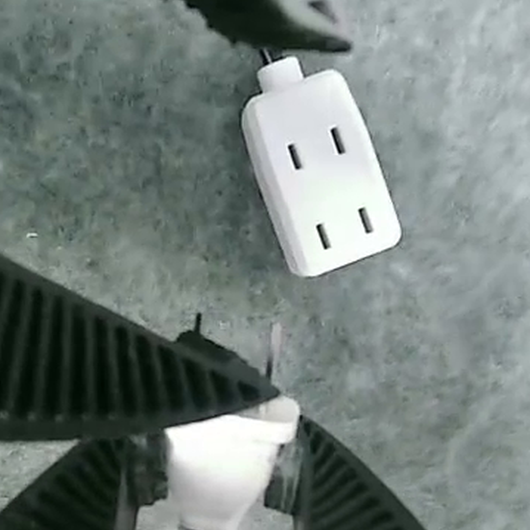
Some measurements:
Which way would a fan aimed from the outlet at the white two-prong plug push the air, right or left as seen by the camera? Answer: left
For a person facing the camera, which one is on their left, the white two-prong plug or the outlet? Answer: the outlet
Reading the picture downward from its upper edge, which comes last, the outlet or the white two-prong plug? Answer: the white two-prong plug
